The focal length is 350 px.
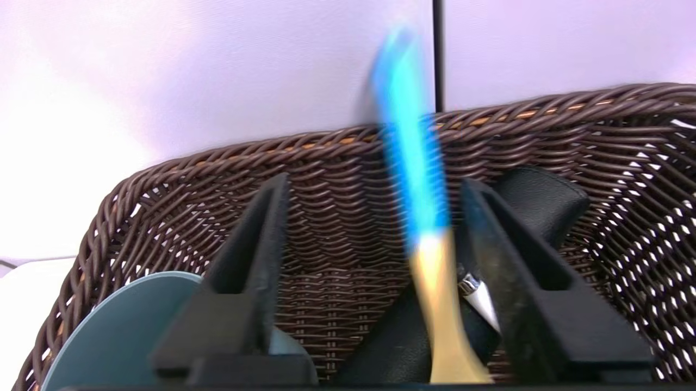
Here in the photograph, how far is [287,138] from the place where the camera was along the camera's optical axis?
19.0 centimetres

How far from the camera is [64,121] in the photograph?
0.613 feet

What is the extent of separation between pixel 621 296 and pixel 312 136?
0.630 feet

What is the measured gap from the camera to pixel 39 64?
0.520 feet

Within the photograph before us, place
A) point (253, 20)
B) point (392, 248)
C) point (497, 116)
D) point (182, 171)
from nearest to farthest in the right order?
1. point (253, 20)
2. point (497, 116)
3. point (182, 171)
4. point (392, 248)

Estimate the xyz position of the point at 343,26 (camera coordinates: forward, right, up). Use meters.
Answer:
(0.141, 0.000, 0.067)

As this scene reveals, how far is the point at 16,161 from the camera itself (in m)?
0.216

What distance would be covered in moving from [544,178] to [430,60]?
8.4 centimetres

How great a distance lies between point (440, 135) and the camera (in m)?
0.170

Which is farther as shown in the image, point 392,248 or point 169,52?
point 392,248

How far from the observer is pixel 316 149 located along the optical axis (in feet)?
0.589

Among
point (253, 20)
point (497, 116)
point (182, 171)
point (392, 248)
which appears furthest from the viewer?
point (392, 248)

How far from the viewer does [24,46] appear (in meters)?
0.152

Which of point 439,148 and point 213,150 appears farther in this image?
point 213,150

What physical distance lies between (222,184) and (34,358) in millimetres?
108

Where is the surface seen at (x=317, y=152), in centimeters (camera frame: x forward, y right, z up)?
(17.9, -1.4, 2.1)

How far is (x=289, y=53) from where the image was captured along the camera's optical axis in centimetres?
15.1

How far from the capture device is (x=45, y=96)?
173 millimetres

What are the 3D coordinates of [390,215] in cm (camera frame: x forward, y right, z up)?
(20.8, 2.7, -1.4)

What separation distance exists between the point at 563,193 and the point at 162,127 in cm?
20.9

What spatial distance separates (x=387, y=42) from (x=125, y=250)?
0.164 m

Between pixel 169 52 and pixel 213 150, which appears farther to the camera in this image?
pixel 213 150

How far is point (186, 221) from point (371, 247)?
0.115 m
